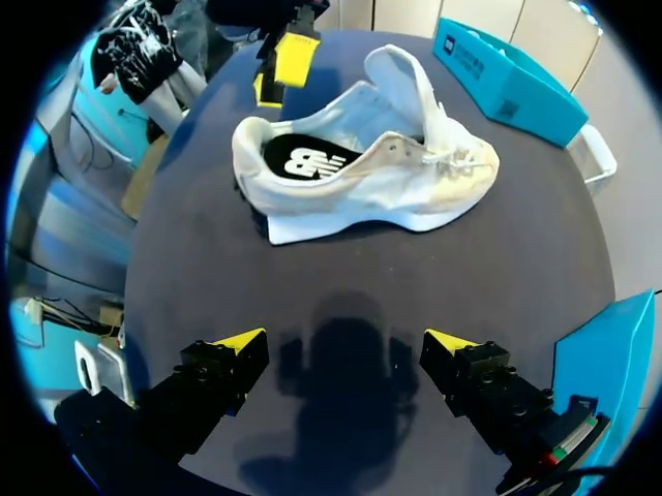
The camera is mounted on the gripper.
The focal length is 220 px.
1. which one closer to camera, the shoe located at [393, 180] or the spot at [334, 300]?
the shoe located at [393, 180]
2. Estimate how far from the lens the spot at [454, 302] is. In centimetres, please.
about 20.4cm
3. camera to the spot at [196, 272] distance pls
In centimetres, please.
about 21.8cm
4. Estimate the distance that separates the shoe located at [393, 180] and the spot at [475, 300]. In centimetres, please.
about 15.6cm
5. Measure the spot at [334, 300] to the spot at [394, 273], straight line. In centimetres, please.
about 6.5cm
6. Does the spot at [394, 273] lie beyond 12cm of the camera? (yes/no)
yes
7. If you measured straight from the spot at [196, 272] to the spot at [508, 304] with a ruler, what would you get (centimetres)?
about 37.5cm
